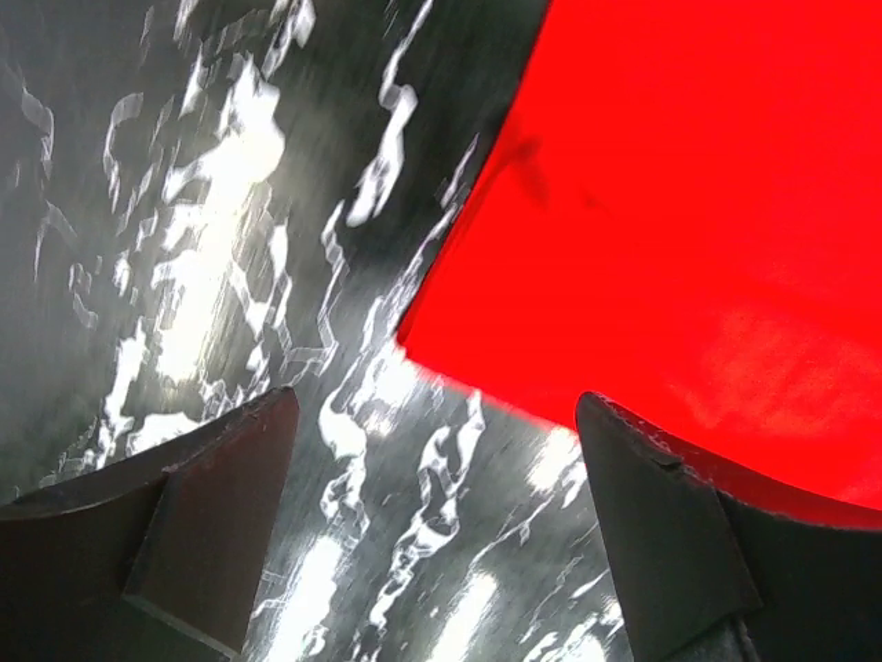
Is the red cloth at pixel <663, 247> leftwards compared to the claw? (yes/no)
No
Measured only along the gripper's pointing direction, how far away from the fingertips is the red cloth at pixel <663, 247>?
About 0.108 m
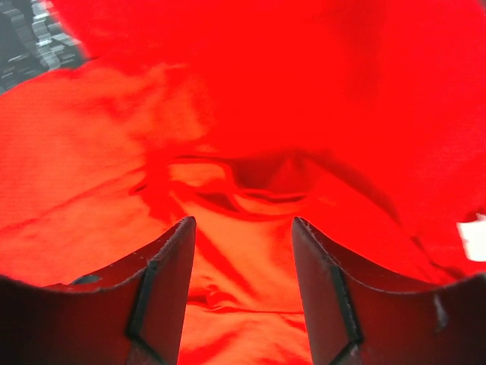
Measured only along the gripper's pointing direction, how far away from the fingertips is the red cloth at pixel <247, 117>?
About 0.091 m
